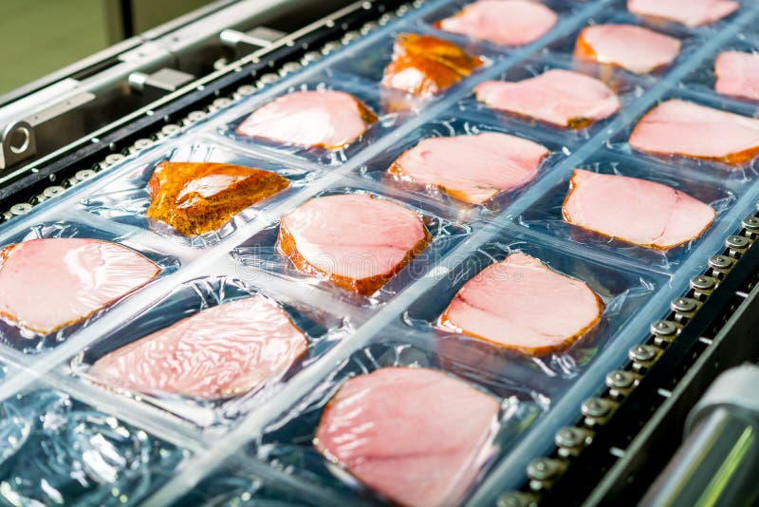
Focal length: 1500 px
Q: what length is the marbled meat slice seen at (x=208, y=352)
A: 12.8 cm
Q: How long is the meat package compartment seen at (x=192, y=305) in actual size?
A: 17.3 cm
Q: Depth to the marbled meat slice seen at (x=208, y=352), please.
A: 89.3 cm
